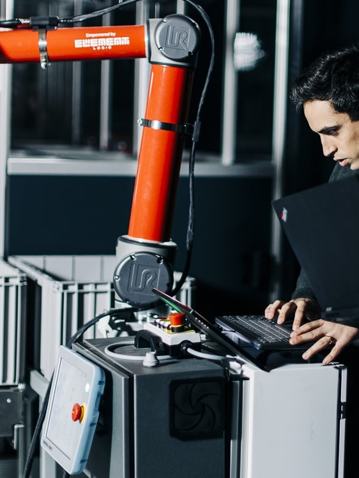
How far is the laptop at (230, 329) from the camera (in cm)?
178.4
